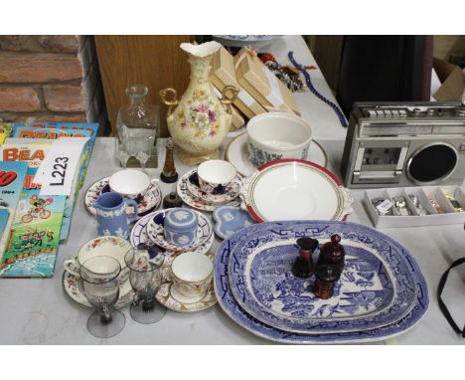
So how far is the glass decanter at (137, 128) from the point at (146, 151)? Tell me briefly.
~0.06 m

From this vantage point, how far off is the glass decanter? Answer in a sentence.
It's 1.65 m away.

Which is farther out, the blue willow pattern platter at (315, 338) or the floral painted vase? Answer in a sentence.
The floral painted vase is further.

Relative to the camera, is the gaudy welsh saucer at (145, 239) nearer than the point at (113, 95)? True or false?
True.

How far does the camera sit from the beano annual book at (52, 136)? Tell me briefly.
Depth: 1.66 m.

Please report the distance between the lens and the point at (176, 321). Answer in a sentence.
It's 1.33 m away.

